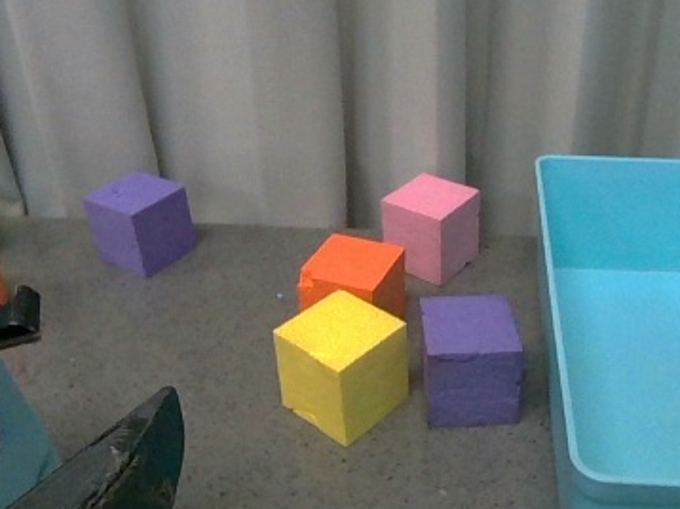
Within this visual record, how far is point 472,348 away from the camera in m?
0.453

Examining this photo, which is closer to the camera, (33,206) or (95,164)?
(95,164)

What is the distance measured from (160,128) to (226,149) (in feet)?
0.228

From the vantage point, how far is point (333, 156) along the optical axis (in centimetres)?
69.5

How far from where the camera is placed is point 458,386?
1.511 feet

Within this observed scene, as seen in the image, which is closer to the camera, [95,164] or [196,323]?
[196,323]

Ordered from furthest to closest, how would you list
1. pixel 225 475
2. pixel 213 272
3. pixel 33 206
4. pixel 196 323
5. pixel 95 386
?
pixel 33 206
pixel 213 272
pixel 196 323
pixel 95 386
pixel 225 475

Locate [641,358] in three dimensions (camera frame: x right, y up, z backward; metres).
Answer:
(0.212, -0.073, -0.516)

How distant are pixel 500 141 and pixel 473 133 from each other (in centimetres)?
2.6

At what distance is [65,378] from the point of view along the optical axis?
54.8cm

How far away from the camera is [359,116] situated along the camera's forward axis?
695mm

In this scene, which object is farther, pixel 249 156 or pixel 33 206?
pixel 33 206

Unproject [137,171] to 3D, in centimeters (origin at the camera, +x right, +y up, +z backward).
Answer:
(-18.6, 7.7, -72.3)

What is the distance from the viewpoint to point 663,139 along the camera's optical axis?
0.667m

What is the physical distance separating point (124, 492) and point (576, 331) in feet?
1.653

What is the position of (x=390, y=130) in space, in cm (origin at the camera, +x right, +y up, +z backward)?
(4.6, 11.3, -68.4)

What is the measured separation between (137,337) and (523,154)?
371 millimetres

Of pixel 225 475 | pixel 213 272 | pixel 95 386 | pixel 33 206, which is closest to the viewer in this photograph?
pixel 225 475

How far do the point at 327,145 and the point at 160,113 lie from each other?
160mm

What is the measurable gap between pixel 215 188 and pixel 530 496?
1.430 feet

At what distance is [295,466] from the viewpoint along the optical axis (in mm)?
462

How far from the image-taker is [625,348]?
20.77 inches

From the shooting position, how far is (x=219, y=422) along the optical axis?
49.9 cm
